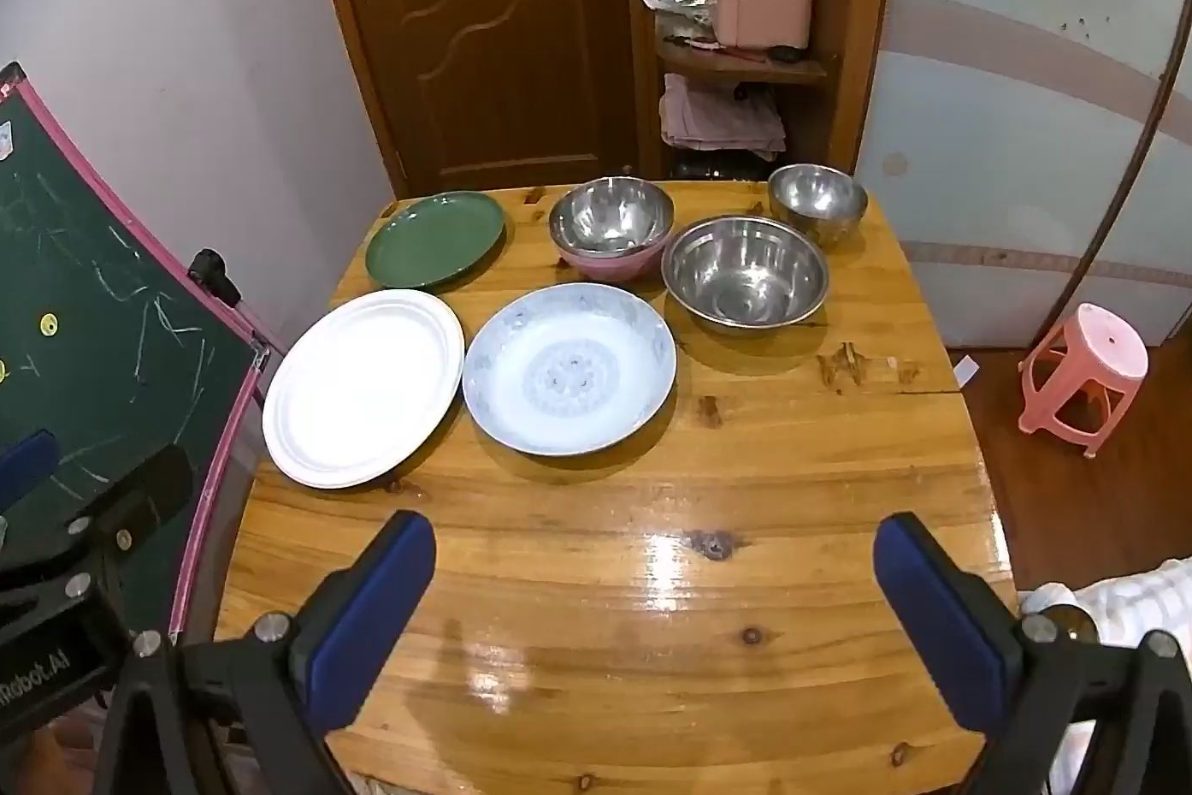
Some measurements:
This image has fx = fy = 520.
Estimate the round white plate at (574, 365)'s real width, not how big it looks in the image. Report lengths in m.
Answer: In reality, the round white plate at (574, 365) is 0.179 metres wide.
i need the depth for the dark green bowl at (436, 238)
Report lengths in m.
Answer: The z-distance from the camera to the dark green bowl at (436, 238) is 0.578 metres.
